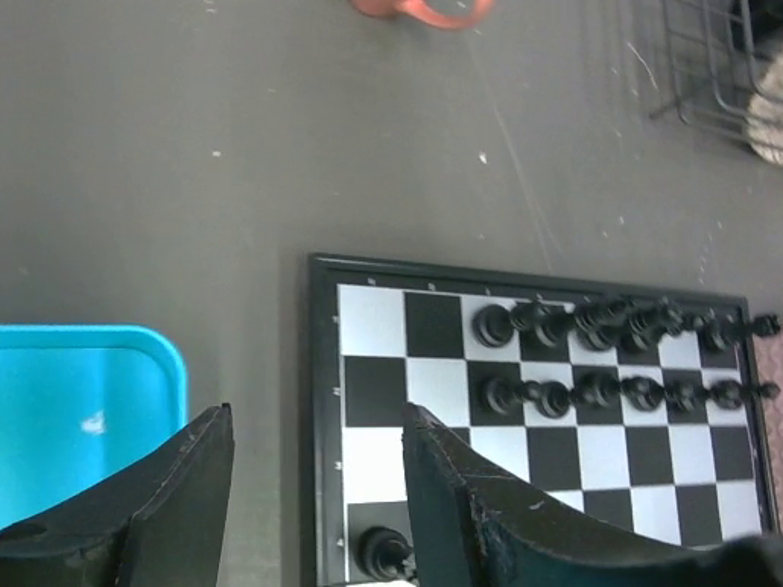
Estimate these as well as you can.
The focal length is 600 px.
lateral correction for the board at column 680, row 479 ... right
the board depth along approach from the jaw tips (centimeters) ... 8.6
the black pawn at column 505, row 396 ahead of fingertips along the tool axis (centimeters) ... 9.7
the black pawn at column 505, row 396 L-R distance from jaws (centimeters; use signs: + is right) ... 9.8
